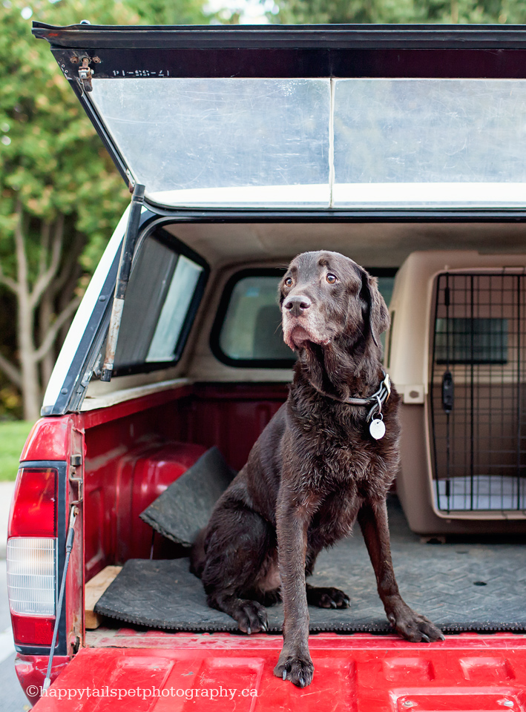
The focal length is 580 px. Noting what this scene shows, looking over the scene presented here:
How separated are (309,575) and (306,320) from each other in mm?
1199

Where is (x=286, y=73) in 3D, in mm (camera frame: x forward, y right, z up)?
(1802, 73, 875)

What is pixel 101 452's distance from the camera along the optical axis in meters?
2.50

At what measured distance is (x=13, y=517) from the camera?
1784 mm

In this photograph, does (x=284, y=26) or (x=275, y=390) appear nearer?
(x=284, y=26)

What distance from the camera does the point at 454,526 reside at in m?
3.23

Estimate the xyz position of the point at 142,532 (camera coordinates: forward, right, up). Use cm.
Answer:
(284, -59, -86)

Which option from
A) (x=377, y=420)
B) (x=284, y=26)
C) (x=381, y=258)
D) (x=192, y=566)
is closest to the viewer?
(x=284, y=26)

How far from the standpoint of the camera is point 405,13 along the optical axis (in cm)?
1088

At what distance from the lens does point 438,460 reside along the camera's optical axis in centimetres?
363

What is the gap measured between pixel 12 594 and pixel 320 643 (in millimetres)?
1002

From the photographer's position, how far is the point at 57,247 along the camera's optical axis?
42.9 feet

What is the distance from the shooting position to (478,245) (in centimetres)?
359

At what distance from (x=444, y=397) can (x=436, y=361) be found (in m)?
0.35

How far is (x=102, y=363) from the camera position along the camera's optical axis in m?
2.30

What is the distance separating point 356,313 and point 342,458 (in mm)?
529

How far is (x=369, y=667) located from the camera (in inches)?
67.8

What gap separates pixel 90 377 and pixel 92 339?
0.45ft

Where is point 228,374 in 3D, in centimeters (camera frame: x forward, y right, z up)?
(438, -26, -14)

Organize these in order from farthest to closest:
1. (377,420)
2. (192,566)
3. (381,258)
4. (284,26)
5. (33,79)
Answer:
1. (33,79)
2. (381,258)
3. (192,566)
4. (377,420)
5. (284,26)

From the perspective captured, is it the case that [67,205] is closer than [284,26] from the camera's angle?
No

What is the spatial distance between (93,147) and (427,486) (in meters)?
10.8

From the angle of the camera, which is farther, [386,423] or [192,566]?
[192,566]
